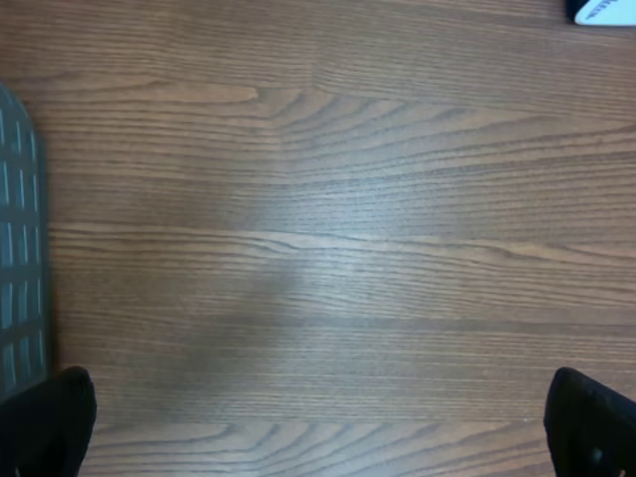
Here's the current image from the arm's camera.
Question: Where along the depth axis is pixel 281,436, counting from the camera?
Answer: Close to 14.2 inches.

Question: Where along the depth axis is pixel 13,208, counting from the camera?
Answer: Close to 10.2 inches.

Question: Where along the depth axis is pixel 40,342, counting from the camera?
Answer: Close to 11.6 inches.

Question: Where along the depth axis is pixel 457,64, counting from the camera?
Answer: Close to 15.4 inches.

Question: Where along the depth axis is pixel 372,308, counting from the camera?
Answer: Close to 14.7 inches.

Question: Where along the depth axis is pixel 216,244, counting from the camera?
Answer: Close to 14.1 inches.

